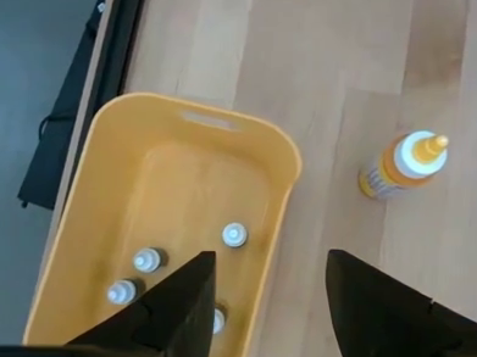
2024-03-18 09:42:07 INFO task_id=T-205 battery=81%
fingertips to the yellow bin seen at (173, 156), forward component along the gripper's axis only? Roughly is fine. 230 mm
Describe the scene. A yellow-orange plastic bin sits on a light wooden surface with several small white-topped items inside it. To the right of the bin stands an orange bottle with a white cap and a yellow tip. Two dark gripper fingers reach in from the bottom of the view.
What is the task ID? The task ID is T-205.
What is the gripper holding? Nothing visible between its fingers.
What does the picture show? A robot gripper is above a wooden surface with a yellow-orange bin of small white-topped items and an orange bottle beside it.
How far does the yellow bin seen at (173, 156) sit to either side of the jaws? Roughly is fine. left: 65 mm
